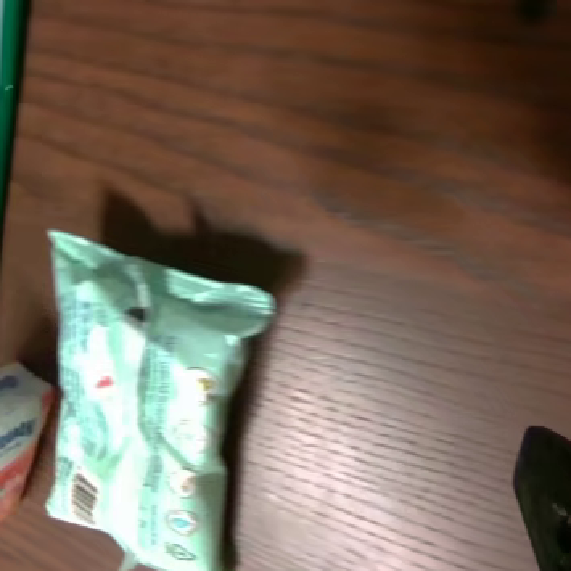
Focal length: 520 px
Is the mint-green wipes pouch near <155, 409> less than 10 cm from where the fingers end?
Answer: Yes
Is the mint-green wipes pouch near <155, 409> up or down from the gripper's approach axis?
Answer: Down
